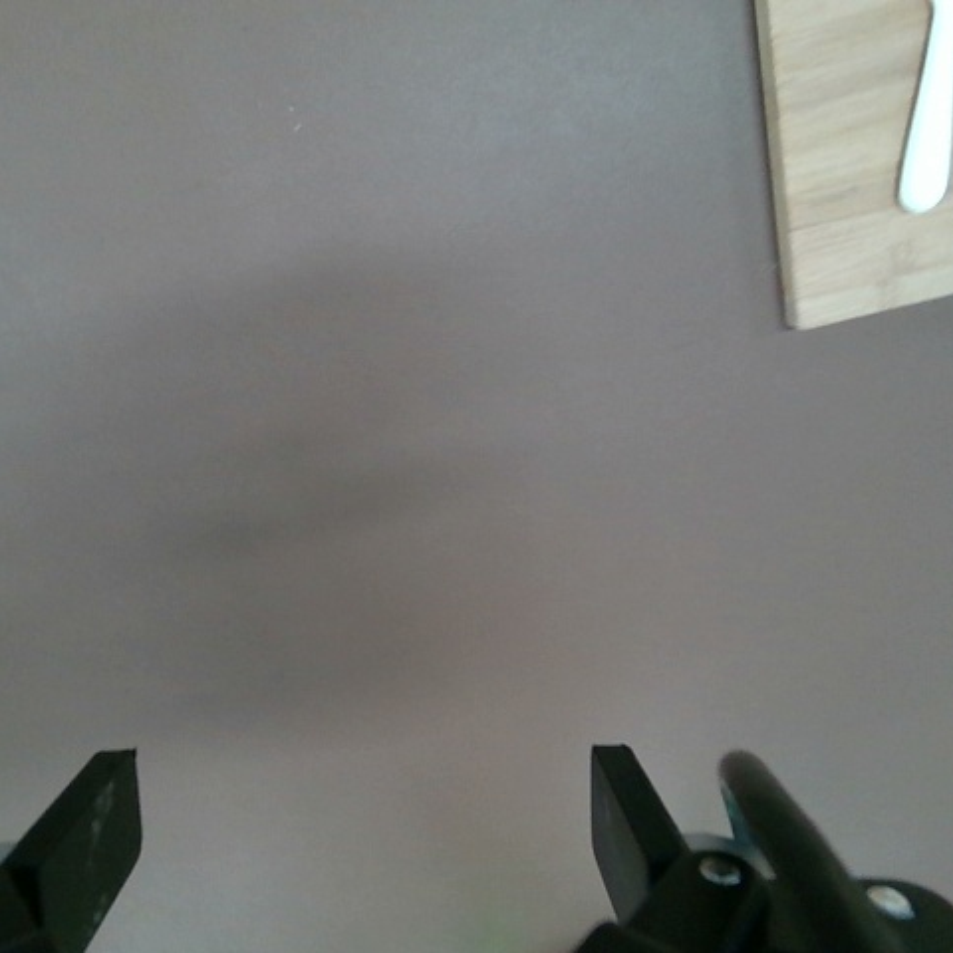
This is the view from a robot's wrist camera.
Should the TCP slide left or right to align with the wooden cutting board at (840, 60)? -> right
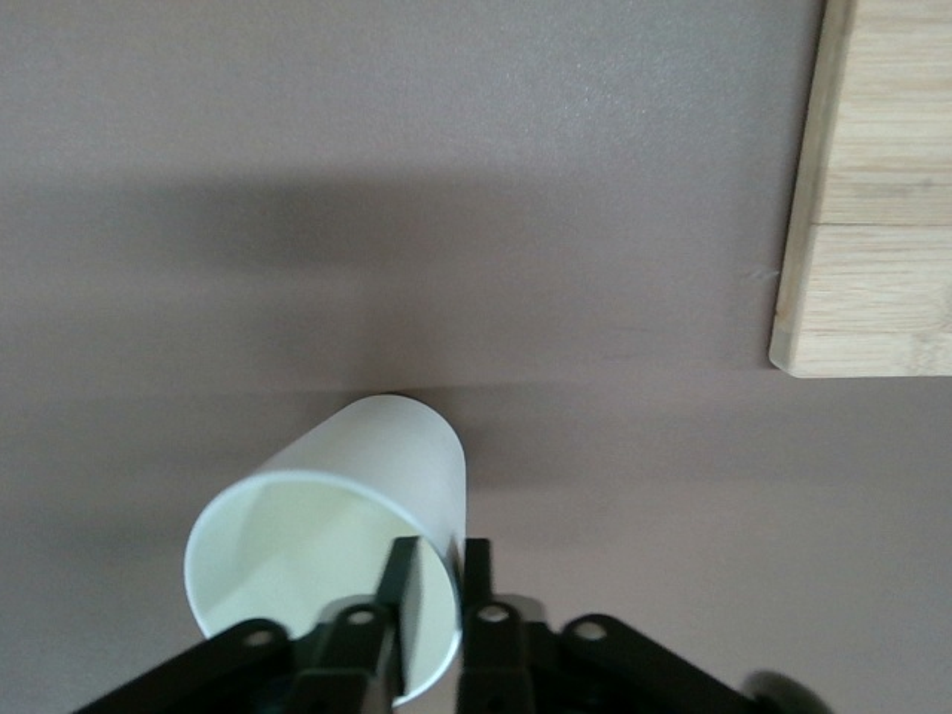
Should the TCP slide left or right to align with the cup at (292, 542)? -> left
